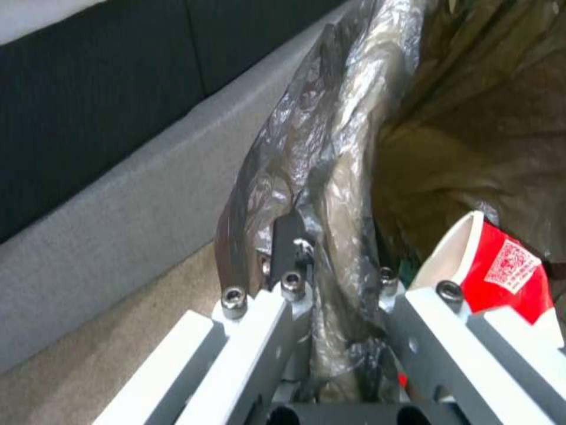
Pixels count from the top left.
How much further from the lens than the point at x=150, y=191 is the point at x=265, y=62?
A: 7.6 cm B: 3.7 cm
A
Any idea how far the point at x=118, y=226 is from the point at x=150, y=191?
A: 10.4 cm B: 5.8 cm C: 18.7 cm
B
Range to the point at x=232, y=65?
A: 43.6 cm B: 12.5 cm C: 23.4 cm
A
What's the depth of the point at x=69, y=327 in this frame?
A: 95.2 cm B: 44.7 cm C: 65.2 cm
B
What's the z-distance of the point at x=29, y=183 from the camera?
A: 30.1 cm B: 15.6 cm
A
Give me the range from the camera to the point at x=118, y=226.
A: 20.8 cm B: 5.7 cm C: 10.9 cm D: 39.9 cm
D
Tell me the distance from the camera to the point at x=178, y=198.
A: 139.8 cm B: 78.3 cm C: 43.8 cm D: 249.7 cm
C
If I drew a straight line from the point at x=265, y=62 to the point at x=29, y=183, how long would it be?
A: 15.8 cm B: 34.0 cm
B
